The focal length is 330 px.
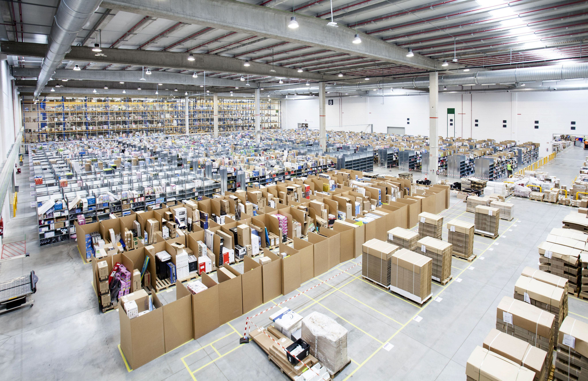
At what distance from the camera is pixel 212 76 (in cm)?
2494

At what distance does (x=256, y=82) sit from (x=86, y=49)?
1888 centimetres

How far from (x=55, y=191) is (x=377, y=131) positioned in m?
36.4

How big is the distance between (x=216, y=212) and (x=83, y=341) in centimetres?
590

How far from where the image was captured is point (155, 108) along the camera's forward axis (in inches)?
1626

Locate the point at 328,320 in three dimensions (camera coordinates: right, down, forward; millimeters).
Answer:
(564, 2140, 5441)

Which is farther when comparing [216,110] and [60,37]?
[216,110]

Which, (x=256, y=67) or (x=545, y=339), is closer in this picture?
(x=545, y=339)

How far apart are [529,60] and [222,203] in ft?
57.5

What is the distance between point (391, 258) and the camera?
7441mm

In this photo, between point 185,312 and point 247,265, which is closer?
point 185,312

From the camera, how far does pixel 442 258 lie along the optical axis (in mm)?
7676

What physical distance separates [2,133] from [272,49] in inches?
410

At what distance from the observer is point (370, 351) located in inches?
223

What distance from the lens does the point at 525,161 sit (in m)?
23.9

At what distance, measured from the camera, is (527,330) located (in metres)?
5.30

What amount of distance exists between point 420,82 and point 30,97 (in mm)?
38678

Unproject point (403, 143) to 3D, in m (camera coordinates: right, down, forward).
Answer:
(9.04, -3.89, 27.27)

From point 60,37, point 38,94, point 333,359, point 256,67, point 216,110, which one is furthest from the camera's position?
point 216,110

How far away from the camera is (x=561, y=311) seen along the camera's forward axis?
583cm

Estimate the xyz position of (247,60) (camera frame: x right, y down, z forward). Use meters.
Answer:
(-2.28, -6.43, 16.30)

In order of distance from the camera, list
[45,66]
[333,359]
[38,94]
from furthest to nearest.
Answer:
[38,94]
[45,66]
[333,359]

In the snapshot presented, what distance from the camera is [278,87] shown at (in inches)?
1340
